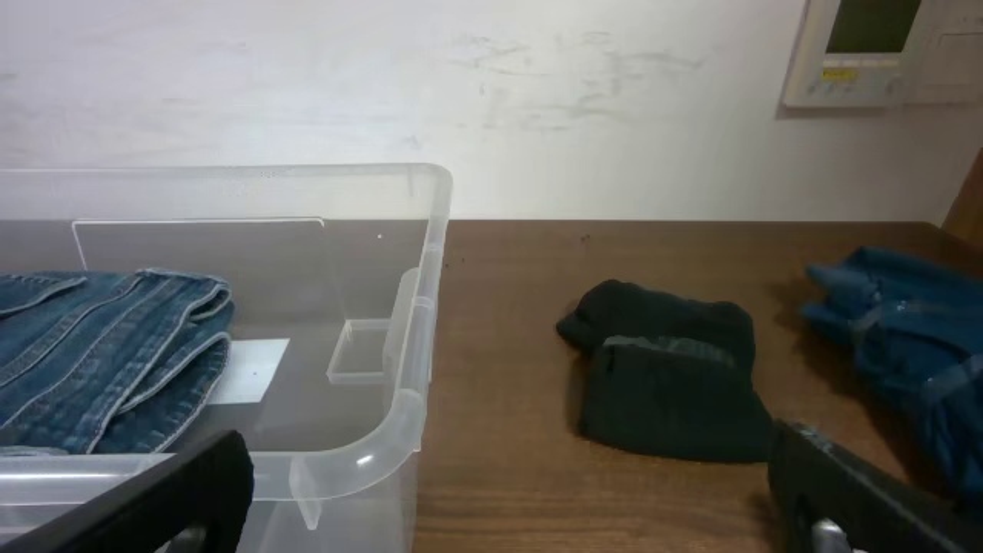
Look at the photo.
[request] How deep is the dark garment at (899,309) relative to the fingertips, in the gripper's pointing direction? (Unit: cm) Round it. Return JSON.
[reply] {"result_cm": 24}
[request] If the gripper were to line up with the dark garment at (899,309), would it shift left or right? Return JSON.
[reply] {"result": "right"}
